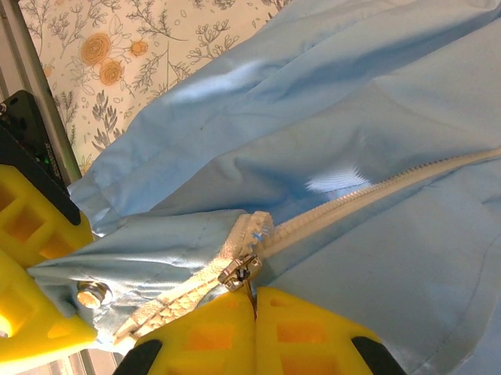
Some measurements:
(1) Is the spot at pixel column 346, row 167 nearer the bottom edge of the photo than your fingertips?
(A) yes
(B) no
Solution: B
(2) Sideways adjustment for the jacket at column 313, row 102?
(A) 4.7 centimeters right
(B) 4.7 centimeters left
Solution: A
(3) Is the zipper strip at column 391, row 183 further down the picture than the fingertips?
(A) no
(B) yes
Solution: A
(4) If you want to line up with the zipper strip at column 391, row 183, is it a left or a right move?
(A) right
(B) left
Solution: A
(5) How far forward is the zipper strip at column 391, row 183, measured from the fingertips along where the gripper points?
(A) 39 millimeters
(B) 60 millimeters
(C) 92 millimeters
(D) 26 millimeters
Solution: C
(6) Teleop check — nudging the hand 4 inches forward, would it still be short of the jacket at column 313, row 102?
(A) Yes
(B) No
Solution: A
